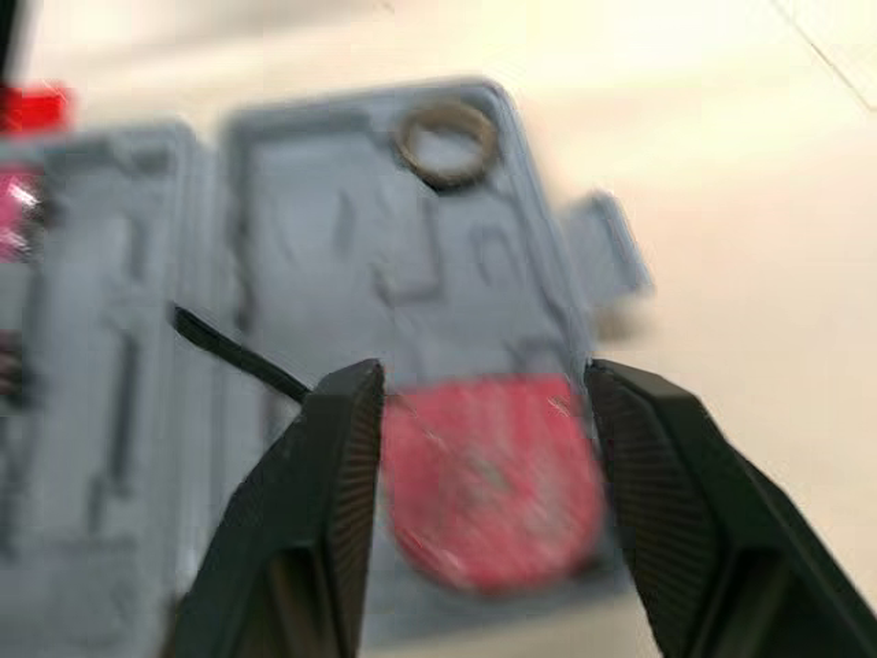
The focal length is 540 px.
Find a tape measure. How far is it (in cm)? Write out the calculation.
Position in the image: (487, 473)
Opposite edges: (478, 380), (508, 592)
Size in pixels = √((508 - 478)² + (592 - 380)²) = 214 px
Physical size ≈ 5.8 cm
Depth = focal length × physical size / size in pixels = 540 × 5.8 / 214 = 14.6 cm
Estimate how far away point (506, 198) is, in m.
0.200
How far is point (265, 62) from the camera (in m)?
0.255
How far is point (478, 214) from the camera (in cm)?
19.9
